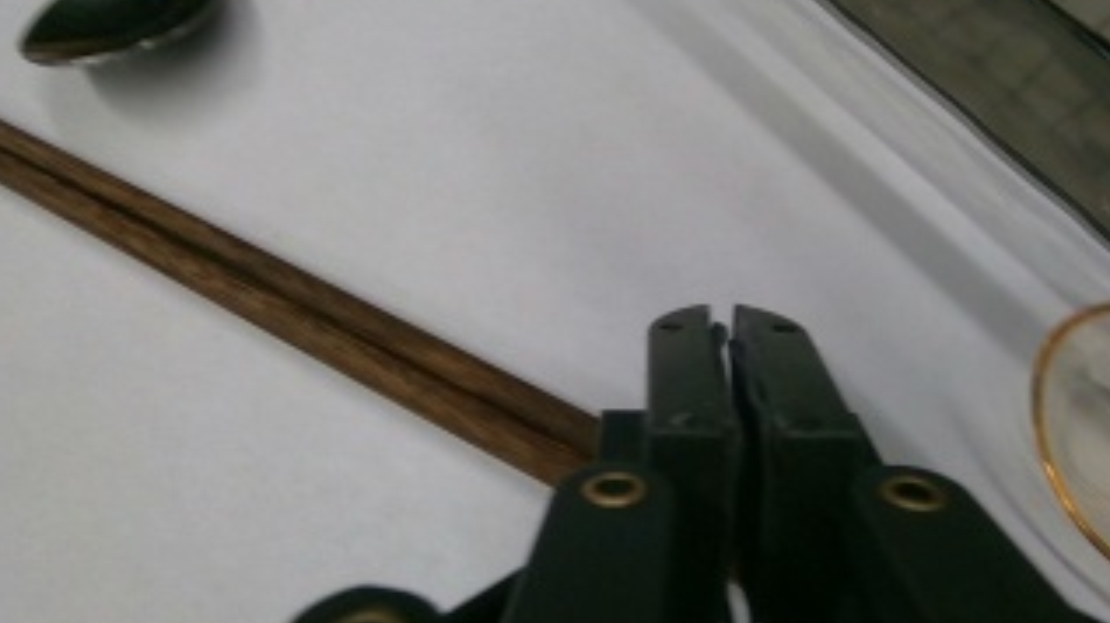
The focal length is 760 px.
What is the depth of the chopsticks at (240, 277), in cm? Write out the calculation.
True size ≈ 1.2 cm
Edge pixels: (227, 304), (257, 245)
Apparent size = sqrt((257 - 227)^2 + (304 - 245)^2) = 66 px
Distance = focal length * true size / apparent size = 760 * 1.2 / 66 = 13.8 cm
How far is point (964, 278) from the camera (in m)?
0.13
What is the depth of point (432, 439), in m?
0.12
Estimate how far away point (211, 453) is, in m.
0.12
